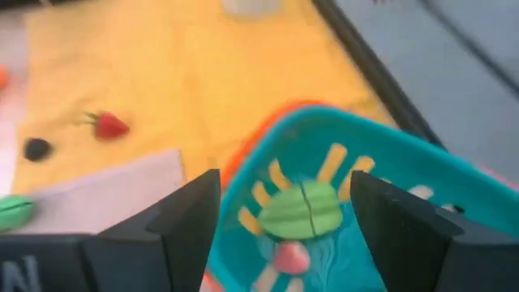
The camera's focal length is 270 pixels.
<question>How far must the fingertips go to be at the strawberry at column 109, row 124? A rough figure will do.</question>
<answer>~28 centimetres</answer>
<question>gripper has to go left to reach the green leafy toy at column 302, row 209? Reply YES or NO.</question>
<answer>NO</answer>
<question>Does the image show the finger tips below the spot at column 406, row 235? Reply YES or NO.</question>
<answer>NO</answer>
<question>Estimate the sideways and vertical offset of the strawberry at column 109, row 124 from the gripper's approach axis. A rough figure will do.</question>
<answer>19 centimetres left / 3 centimetres down</answer>
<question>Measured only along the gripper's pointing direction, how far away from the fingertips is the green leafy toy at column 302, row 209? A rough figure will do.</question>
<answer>~11 centimetres</answer>
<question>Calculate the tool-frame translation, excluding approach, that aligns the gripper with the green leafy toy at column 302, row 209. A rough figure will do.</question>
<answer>3 centimetres right / 8 centimetres down</answer>
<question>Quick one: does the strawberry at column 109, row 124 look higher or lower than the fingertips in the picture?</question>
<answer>higher</answer>
